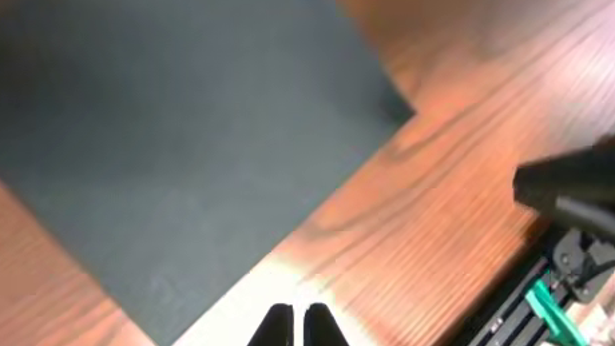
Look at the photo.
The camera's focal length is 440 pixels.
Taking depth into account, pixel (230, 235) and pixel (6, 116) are 12.2 centimeters apart.
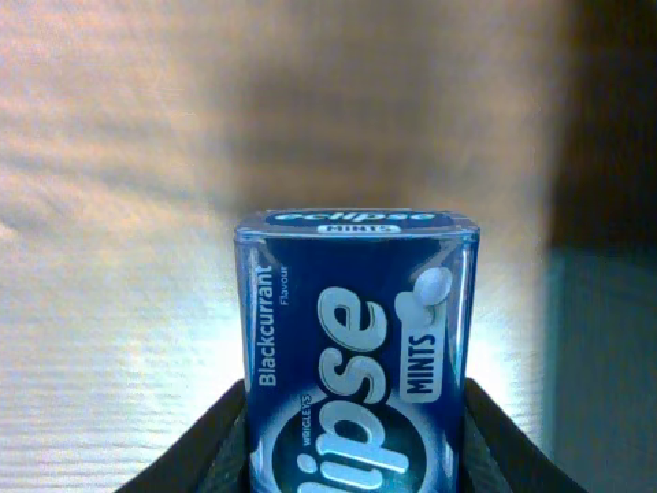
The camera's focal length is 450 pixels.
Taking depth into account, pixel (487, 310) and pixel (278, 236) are 9.3 centimeters apart.
